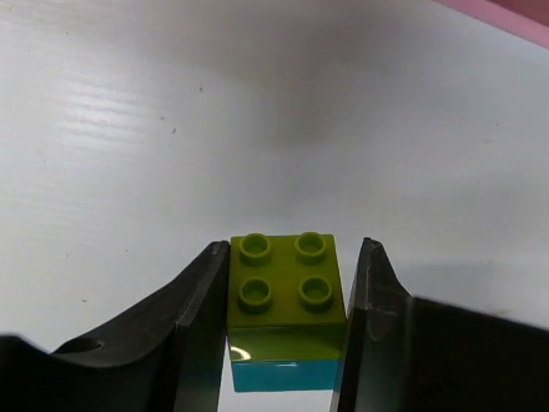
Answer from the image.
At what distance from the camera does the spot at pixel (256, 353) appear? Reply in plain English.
I'd say 0.141 meters.
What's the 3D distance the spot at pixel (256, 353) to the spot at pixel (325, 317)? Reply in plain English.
That's roughly 0.023 meters.
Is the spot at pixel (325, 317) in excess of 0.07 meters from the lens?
Yes.
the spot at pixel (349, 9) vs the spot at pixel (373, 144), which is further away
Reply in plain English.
The spot at pixel (373, 144) sits farther back.
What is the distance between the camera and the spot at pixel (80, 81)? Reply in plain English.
0.179 meters.
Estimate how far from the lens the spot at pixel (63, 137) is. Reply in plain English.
Somewhere near 0.190 meters.
